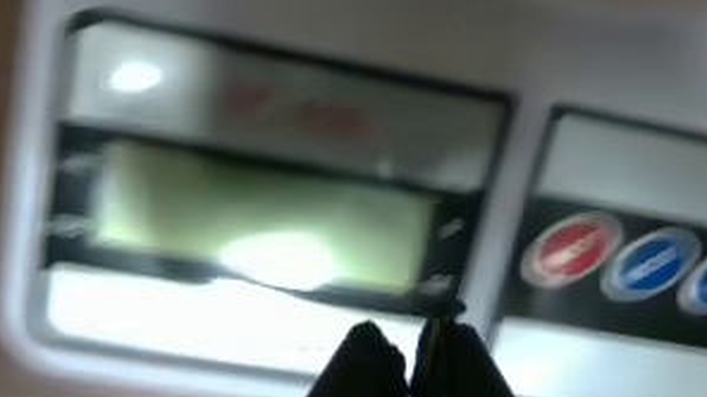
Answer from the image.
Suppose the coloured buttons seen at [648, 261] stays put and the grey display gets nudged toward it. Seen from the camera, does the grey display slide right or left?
right
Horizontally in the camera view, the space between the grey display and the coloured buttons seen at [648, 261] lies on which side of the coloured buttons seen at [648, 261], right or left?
left
